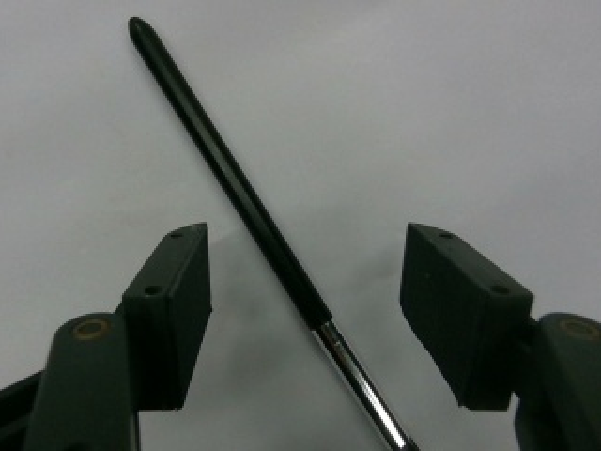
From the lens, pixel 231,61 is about 12 centimeters away.
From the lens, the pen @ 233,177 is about 12 centimeters away.
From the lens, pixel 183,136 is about 12 centimeters away.
